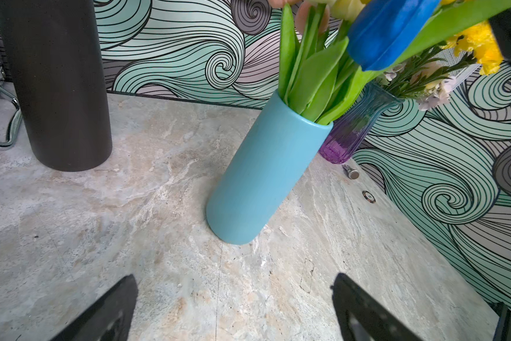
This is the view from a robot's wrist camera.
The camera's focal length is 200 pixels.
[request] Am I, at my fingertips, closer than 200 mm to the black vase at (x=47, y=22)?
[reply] No
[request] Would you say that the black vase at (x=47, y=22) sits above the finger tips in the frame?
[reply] Yes
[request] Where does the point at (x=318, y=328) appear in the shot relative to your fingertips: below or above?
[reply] Below
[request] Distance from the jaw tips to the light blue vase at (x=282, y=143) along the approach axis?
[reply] 13.1 cm
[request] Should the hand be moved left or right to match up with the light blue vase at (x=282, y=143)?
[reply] Right
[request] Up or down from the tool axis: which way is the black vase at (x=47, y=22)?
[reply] Up
